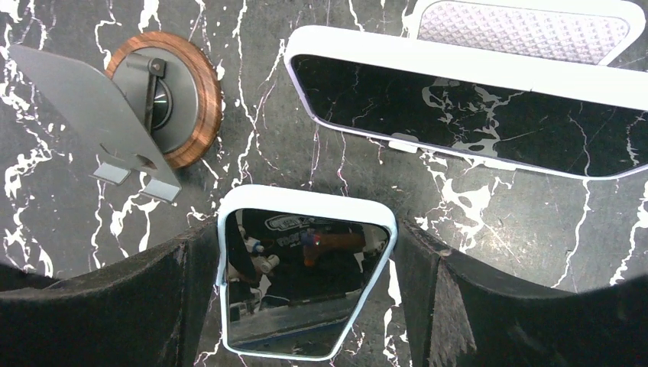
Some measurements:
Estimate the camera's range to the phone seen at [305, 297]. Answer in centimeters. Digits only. 16.5
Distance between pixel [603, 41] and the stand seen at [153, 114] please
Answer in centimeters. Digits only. 23.2
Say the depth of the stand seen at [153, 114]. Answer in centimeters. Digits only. 22.0
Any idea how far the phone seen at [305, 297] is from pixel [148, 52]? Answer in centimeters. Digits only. 18.9
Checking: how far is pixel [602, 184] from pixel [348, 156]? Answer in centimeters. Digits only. 14.4
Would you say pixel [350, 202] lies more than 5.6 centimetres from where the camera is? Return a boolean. True
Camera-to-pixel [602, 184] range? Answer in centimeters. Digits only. 18.3
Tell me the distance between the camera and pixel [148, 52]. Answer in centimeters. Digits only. 22.0
